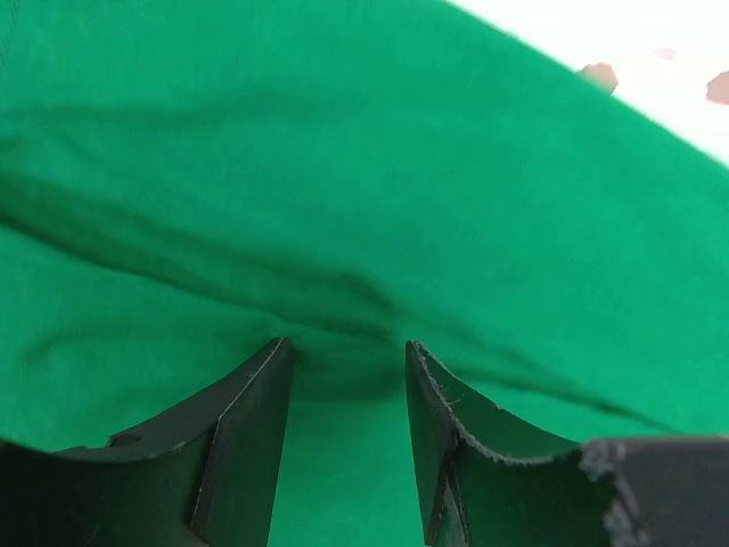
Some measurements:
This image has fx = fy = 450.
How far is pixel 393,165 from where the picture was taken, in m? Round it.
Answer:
0.15
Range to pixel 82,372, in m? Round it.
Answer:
0.14
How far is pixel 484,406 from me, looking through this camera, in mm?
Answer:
90
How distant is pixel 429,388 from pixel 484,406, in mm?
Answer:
14
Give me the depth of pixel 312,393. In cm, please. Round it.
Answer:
16
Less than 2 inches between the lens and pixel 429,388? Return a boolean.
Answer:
False
